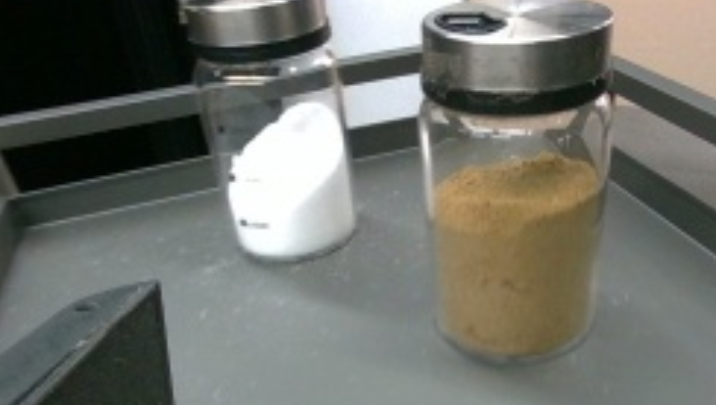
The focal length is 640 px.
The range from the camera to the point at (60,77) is 124cm.
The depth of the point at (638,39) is 140cm.
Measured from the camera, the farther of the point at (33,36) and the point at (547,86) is the point at (33,36).
